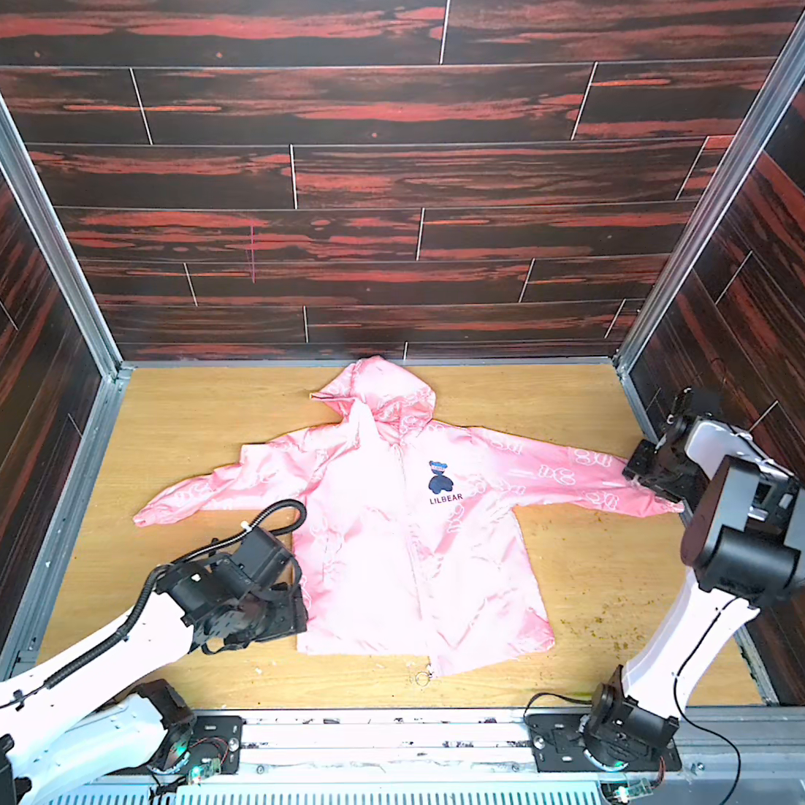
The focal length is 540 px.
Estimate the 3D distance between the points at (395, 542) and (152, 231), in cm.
71.8
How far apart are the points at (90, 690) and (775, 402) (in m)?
0.987
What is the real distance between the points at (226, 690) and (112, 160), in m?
0.867
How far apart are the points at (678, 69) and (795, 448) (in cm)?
58.2
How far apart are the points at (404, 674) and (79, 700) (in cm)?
50.1
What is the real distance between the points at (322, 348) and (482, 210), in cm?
46.3
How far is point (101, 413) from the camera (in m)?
1.192
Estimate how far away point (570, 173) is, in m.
0.905
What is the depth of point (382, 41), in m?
0.741
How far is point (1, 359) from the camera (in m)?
0.874
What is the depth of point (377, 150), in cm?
86.3
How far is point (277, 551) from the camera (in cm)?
64.9
